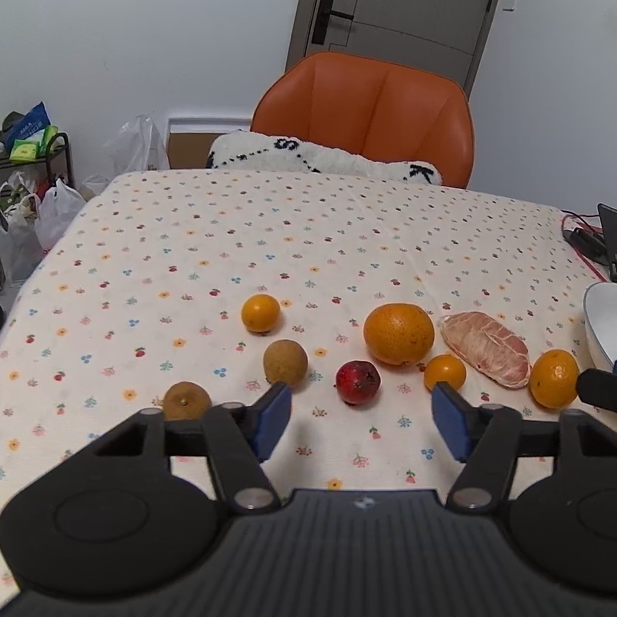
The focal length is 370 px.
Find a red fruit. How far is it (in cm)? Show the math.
Position in the image: (357, 385)
Edges: (350, 361), (365, 402)
Apparent size = sqrt((365 - 350)**2 + (402 - 361)**2) = 44 px
Physical size ~ 2.4 cm
Distance from the camera = focal length * physical size / apparent size = 370 * 2.4 / 44 = 20.2 cm
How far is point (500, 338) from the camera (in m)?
0.248
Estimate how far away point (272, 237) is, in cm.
32.4
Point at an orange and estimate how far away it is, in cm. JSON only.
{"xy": [555, 372], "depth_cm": 21.7}
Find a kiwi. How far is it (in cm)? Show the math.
Position in the image: (285, 356)
Edges: (263, 358), (307, 366)
Apparent size = sqrt((307 - 263)**2 + (366 - 358)**2) = 45 px
Physical size ~ 2.4 cm
Distance from the camera = focal length * physical size / apparent size = 370 * 2.4 / 45 = 19.7 cm
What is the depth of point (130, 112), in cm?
123.7
